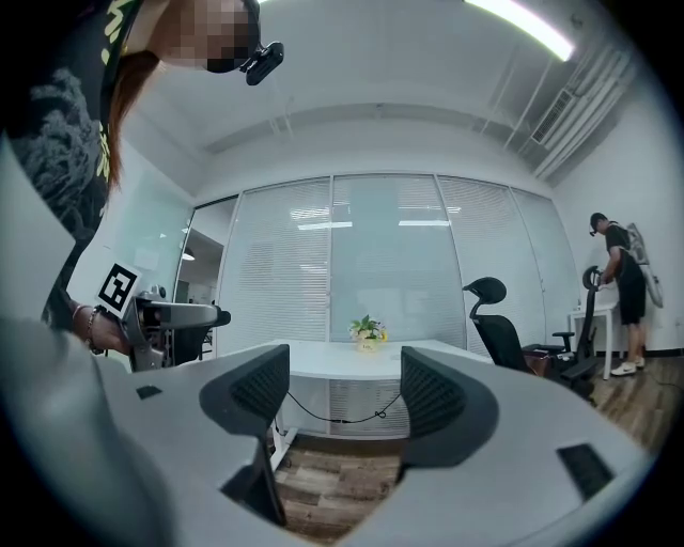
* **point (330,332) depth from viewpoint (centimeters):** 116
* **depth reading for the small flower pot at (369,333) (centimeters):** 85
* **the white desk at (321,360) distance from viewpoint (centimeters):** 68
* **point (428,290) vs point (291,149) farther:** point (291,149)
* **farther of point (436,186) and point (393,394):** point (436,186)
